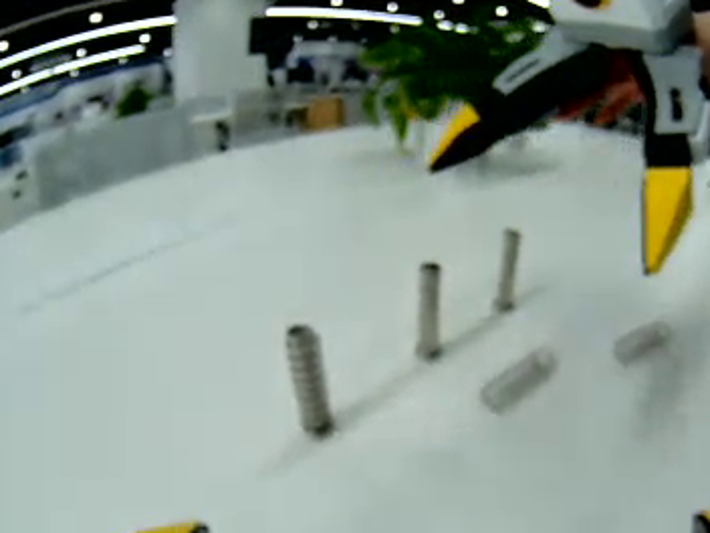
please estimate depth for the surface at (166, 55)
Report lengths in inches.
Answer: 189.0 inches.
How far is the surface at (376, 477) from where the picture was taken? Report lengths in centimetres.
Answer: 17.2 centimetres.
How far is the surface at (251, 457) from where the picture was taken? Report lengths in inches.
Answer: 7.4 inches.
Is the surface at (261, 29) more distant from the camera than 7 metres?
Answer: No.
